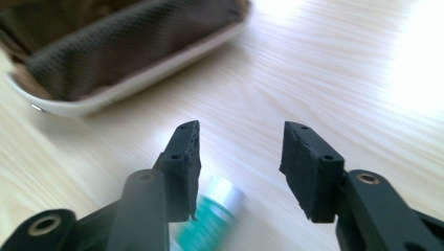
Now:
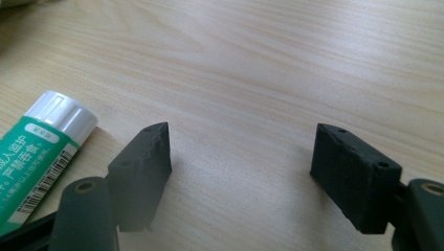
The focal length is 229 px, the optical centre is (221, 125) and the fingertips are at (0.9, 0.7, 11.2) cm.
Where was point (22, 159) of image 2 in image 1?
[211, 234]
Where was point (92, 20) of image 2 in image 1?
[223, 96]
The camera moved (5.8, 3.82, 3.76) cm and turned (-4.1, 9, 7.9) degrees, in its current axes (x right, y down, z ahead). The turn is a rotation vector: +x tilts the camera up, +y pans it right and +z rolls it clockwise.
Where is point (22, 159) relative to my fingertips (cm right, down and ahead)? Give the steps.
In image 1: (211, 234)
Lens distortion: small
With the camera's turn undone = (211, 234) rotated by (4.1, -9, -7.9) degrees = (189, 219)
Parallax in x = 189 − 22 = 167 px
Pixels from centre = 189 − 221 = -32 px
Depth = (focal length × move right − pixels from centre × move ahead) ÷ parallax = (229 × 5.8 − (-32) × 3.76) ÷ 167 = (1328.2 − (-120.32)) ÷ 167 = 1448.52 ÷ 167 = 8.7 cm
Right of the camera ≈ -7.7 cm
Down from the camera ≈ 1.3 cm
Offset = (right, down, depth) − fingertips = (-7.7, 1.3, 8.7) − (0.9, 0.7, 11.2) = (-8.6, 0.6, -2.5) cm
Is that point where the fingertips would close? no
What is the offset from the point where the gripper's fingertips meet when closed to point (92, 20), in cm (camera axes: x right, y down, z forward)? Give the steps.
In image 1: (223, 96)
Lens distortion: small
With the camera's turn undone = (223, 96) rotated by (4.1, -9, -7.9) degrees = (181, 81)
Parallax in x = 181 − 92 = 89 px
Pixels from centre = 181 − 221 = -40 px
Depth = (focal length × move right − pixels from centre × move ahead) ÷ parallax = (229 × 5.8 − (-40) × 3.76) ÷ 89 = (1328.2 − (-150.4)) ÷ 89 = 1478.6 ÷ 89 = 16.6 cm
Right of the camera ≈ -9.5 cm
Down from the camera ≈ -7.7 cm
Offset = (right, down, depth) − fingertips = (-9.5, -7.7, 16.6) − (0.9, 0.7, 11.2) = (-10.4, -8.4, 5.4) cm
Is that point where the fingertips would close? no
